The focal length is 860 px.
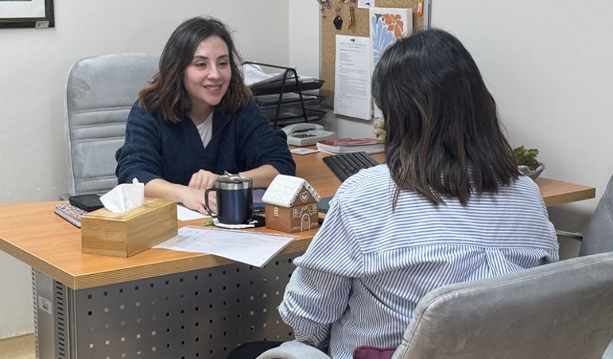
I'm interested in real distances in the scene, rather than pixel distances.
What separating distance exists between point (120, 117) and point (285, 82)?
69 cm

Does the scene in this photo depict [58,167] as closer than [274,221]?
No

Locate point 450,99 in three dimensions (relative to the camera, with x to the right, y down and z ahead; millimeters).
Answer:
(271, -151, 1614)

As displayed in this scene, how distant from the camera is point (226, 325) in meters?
2.25

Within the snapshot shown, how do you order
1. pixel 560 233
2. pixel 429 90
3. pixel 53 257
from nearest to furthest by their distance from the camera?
pixel 429 90
pixel 53 257
pixel 560 233

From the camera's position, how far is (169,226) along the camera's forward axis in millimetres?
2068

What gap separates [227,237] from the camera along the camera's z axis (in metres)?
2.10

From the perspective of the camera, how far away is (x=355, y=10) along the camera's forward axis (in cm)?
342

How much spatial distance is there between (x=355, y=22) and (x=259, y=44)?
521mm

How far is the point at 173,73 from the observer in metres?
2.60

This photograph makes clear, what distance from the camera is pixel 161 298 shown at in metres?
2.10

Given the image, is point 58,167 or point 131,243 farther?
point 58,167

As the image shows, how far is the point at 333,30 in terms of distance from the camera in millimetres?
3553

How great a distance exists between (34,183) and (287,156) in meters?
1.11

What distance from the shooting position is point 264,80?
3382mm

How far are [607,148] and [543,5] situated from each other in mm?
504

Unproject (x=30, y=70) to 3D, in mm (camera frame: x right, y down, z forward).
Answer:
(-1031, -408, 3195)

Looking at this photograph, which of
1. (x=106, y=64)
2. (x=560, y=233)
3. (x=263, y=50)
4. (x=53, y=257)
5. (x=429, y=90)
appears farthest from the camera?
(x=263, y=50)

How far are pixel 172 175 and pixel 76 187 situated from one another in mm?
552

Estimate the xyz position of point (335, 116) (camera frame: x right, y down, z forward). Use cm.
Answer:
(13, -27, 364)

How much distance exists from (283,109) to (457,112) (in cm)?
190

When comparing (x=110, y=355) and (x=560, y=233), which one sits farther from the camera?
(x=560, y=233)

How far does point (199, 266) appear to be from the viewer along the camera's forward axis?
1.94 meters
